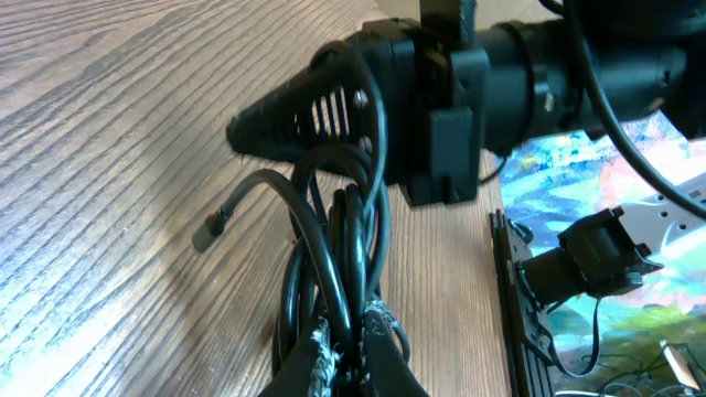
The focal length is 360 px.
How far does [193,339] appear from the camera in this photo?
0.19m

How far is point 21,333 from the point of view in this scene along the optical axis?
14.5 centimetres

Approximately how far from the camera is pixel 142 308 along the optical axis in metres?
0.18

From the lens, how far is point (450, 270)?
1.373 ft

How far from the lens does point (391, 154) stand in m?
0.16

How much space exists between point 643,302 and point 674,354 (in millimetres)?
258

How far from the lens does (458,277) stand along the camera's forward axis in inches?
16.62

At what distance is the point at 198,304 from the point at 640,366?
1.78 metres

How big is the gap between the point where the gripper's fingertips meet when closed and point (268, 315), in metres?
0.15

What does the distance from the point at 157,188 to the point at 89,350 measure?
9.6 cm

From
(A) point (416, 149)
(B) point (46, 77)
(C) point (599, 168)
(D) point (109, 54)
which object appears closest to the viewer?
(A) point (416, 149)

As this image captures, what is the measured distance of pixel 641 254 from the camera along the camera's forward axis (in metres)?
0.37

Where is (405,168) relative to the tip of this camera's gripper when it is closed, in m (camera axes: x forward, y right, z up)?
(0.066, 0.024, 0.048)

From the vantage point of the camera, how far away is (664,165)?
0.90 m

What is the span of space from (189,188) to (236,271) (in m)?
0.06

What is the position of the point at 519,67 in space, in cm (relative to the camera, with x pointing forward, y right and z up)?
(15.2, 7.0, 5.6)

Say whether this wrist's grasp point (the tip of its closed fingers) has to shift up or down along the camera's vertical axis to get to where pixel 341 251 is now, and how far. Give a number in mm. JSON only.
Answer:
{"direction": "up", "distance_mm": 19}

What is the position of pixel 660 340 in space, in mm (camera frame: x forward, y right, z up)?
(1279, 1102, -508)

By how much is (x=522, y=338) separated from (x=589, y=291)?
0.311ft

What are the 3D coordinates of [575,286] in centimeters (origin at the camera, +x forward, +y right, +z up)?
(42.2, 26.2, -10.3)

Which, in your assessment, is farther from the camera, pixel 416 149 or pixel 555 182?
pixel 555 182

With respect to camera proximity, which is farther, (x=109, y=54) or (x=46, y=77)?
(x=109, y=54)

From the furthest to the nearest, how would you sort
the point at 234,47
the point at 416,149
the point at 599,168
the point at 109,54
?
the point at 599,168
the point at 234,47
the point at 109,54
the point at 416,149

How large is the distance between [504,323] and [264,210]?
0.34 meters

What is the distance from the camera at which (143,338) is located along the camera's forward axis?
17.3 centimetres

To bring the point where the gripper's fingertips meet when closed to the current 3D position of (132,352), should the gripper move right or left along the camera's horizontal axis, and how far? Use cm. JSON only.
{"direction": "left", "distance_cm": 10.3}
